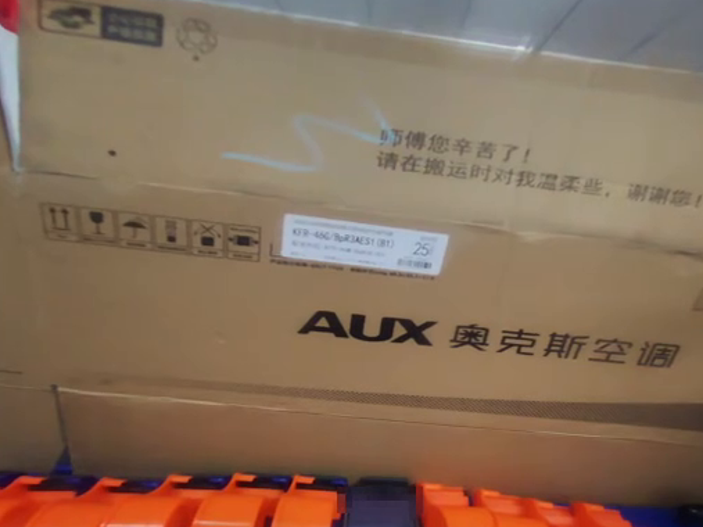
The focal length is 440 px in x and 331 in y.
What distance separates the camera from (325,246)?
0.41 m

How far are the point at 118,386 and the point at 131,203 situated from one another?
240 mm

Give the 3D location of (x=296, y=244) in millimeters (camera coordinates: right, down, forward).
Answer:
(-46, -19, 413)

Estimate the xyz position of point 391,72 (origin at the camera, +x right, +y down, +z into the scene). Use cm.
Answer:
(3.7, -19.4, 40.8)

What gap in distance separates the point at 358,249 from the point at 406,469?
0.35m

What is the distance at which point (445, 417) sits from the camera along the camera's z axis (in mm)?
449

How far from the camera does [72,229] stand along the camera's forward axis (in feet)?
1.40

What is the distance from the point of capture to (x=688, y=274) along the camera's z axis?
393 mm

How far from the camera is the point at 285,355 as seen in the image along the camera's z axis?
1.441 ft

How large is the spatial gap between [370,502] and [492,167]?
0.46 m

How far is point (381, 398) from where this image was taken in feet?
1.46

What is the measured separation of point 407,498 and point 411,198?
411 millimetres

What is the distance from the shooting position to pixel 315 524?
0.32m

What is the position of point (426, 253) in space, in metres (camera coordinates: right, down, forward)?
(0.070, -0.010, 0.407)

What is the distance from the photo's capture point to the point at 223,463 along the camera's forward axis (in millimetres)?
479

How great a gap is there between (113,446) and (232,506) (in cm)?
21.7

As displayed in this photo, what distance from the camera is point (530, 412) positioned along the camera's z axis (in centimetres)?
43.9
